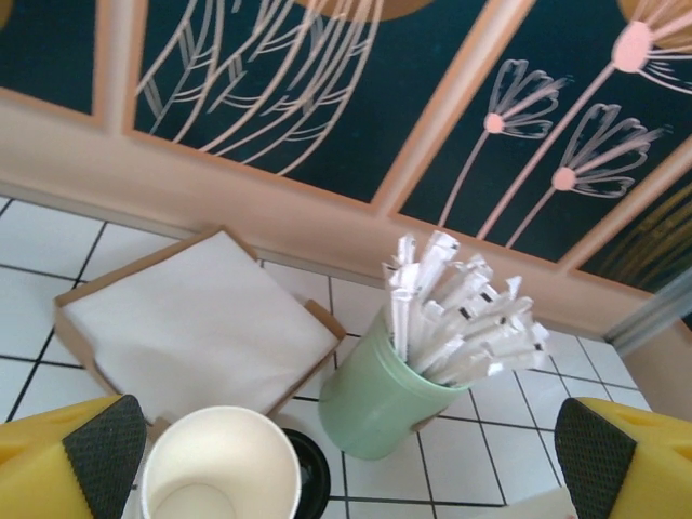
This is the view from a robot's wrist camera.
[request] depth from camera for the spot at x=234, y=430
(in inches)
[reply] Roughly 11.0 in.
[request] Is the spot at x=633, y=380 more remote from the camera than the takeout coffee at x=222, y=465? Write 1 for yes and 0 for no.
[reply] 1
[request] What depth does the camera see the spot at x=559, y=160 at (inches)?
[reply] The camera is 22.3 in from the spot at x=559, y=160.
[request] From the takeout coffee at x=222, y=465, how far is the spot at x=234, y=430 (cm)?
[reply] Best guess: 4.6 cm.
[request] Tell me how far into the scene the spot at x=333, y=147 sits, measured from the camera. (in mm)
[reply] Maybe 526 mm.
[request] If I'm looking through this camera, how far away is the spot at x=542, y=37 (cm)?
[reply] 45.4 cm.
